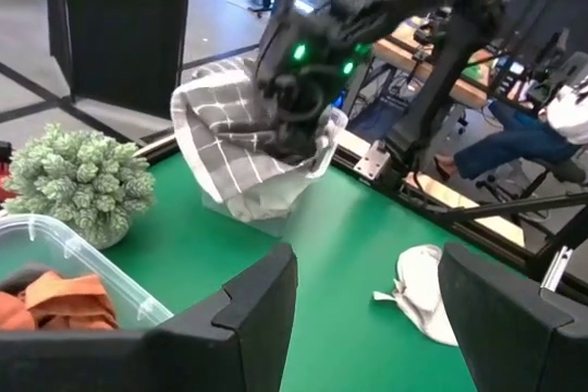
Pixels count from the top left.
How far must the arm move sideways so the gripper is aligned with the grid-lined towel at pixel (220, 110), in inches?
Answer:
6.3 inches to the left
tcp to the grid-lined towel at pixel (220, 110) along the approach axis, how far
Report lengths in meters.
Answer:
~0.375 meters
